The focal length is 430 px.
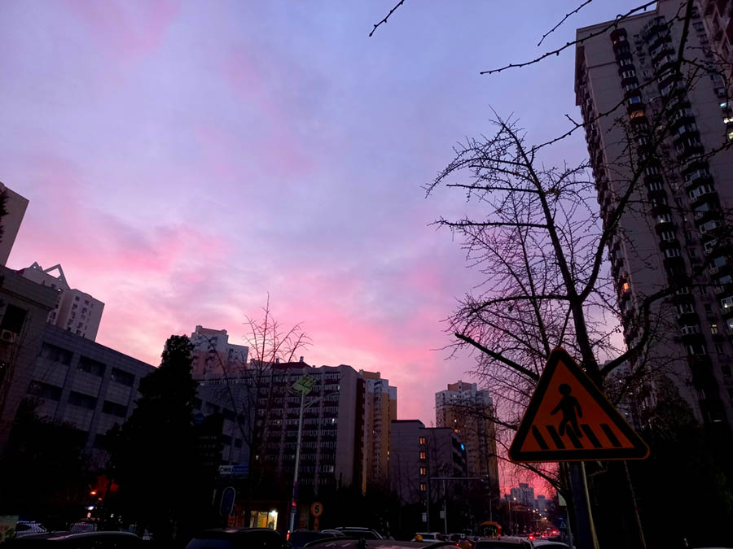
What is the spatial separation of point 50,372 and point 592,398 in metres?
55.5

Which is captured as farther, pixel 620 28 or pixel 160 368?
pixel 620 28

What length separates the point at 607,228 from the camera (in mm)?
6258

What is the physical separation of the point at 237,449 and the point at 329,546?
247ft

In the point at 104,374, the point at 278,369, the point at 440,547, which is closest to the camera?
the point at 440,547

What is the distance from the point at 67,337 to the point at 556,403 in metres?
56.9

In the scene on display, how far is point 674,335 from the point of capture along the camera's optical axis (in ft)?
157

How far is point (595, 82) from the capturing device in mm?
69500

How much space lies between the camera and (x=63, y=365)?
154 feet

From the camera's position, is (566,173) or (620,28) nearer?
(566,173)

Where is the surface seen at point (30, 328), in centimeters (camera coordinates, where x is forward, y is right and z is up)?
(3092, -2401, -390)

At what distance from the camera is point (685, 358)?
1002 cm

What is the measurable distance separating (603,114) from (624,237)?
4951 millimetres

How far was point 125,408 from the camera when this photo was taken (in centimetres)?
5341

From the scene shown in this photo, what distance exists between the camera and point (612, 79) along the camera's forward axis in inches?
2712

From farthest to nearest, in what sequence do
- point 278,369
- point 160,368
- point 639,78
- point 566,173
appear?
point 639,78, point 278,369, point 160,368, point 566,173

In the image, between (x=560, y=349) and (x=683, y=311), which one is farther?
(x=683, y=311)

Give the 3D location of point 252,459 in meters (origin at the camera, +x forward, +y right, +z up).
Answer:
(18.17, -4.77, -7.80)

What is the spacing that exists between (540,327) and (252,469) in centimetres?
1347

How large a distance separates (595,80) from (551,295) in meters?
78.0

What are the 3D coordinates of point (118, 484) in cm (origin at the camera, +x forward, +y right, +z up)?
(1755, -1006, -852)

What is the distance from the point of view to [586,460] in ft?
9.98

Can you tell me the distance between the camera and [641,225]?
61.3 m
